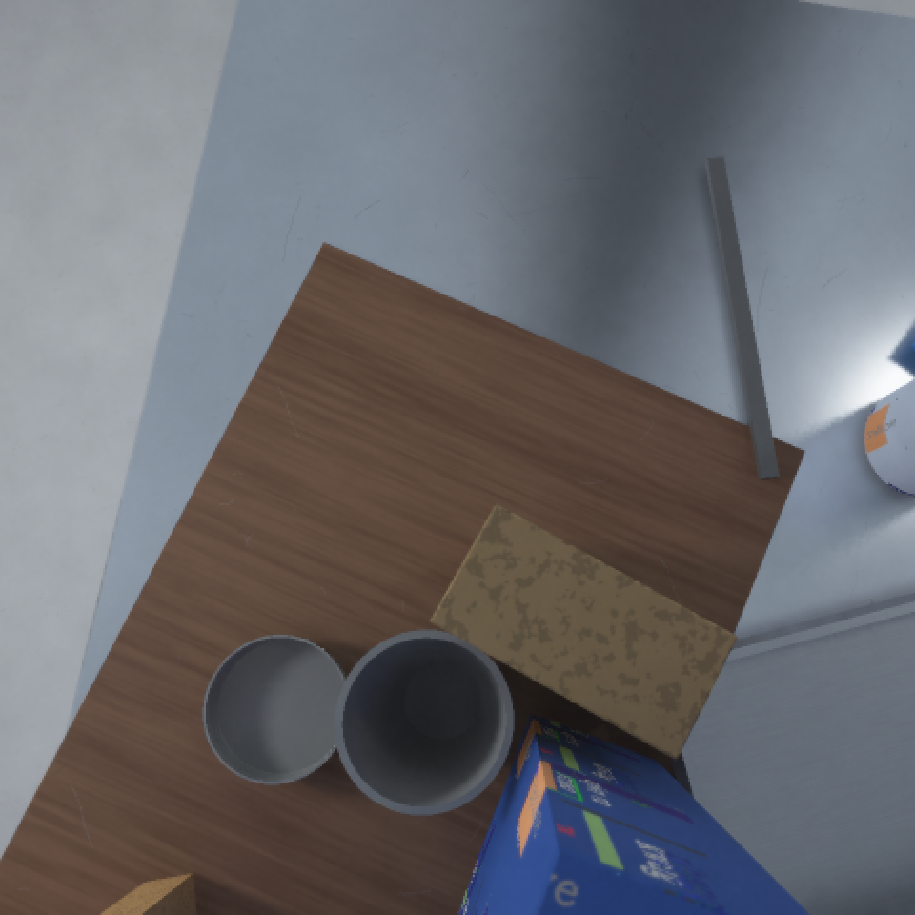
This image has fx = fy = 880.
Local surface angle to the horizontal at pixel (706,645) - 0 degrees
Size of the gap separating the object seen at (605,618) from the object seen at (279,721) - 5.2 cm
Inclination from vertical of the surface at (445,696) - 90 degrees
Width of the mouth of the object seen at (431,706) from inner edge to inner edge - 5.7 cm
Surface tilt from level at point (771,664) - 0 degrees
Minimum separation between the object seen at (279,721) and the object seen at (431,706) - 1.6 cm
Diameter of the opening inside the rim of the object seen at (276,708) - 5.9 cm
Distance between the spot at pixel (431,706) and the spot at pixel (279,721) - 6.6 cm
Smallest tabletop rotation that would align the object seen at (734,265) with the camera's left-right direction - 84 degrees
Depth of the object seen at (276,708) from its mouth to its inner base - 1.2 cm
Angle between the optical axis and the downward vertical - 11 degrees
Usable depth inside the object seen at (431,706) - 8.0 cm
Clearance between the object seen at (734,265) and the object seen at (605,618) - 8.3 cm
